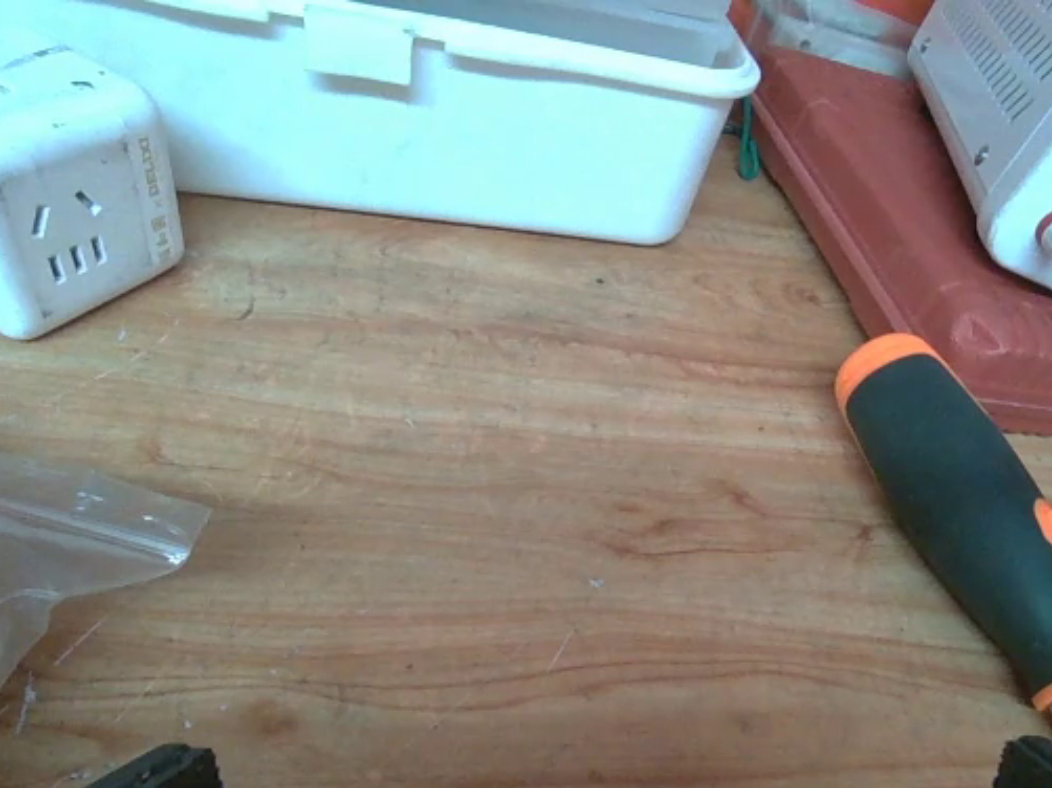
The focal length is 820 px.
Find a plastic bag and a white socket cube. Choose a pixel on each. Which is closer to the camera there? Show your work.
Plastic bag: at (30, 554), depth ≈ 15.0 cm
White socket cube: at (40, 189), depth ≈ 19.8 cm
Comparison: 15.0 < 19.8
Closer: plastic bag
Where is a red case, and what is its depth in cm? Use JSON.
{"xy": [962, 275], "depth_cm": 27.6}
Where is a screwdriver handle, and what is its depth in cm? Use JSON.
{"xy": [983, 527], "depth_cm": 21.9}
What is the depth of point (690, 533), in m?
0.23
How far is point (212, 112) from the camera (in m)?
0.26
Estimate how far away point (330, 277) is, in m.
0.27
